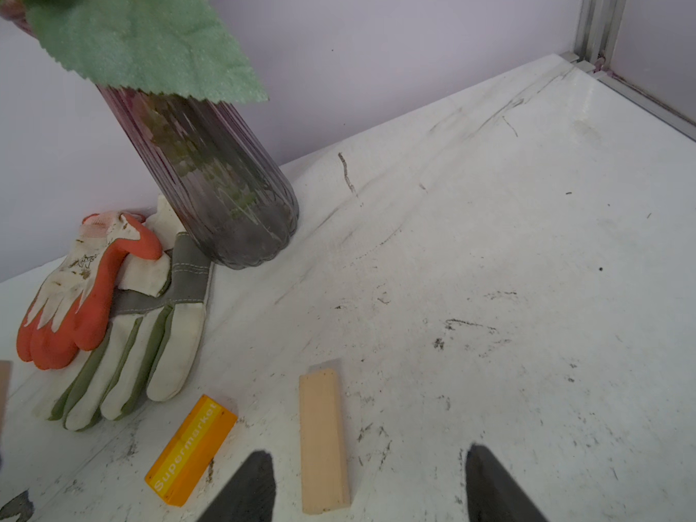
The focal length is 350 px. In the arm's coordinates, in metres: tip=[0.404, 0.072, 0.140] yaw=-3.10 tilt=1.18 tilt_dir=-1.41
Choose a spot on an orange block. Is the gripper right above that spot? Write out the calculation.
Orange block: at (192, 448)
Spot straight below the gripper: (428, 519)
Gap right in the picture ≈ -0.148 m
Gap up in the picture ≈ 0.040 m
Picture right, in the arm's axes = (cos(yaw), sin(yaw)) = (cos(-3.10), sin(-3.10)) = (-0.999, -0.042)
Picture up, in the arm's axes = (-sin(yaw), cos(yaw)) = (0.042, -0.999)
Move = gap right * picture right + gap up * picture up = -0.148 * (-0.999, -0.042) + 0.040 * (0.042, -0.999) = (0.150, -0.034) m
Goal = tip + move = (0.404, 0.072) + (0.150, -0.034) = (0.554, 0.038) m
Length of the move = sqrt(0.150^2 + (-0.034)^2) = 0.154 m
Lined up (within 0.02 m)? 0.154 >= 0.02, so no
